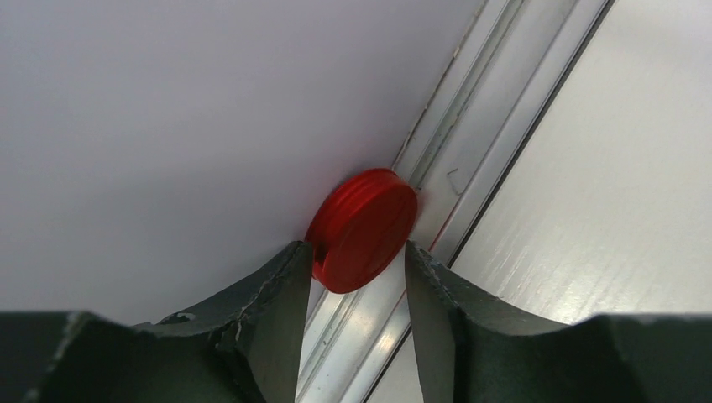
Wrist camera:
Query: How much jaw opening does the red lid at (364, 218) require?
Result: 5.3cm
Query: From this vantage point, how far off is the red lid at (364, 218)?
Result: 14.6cm
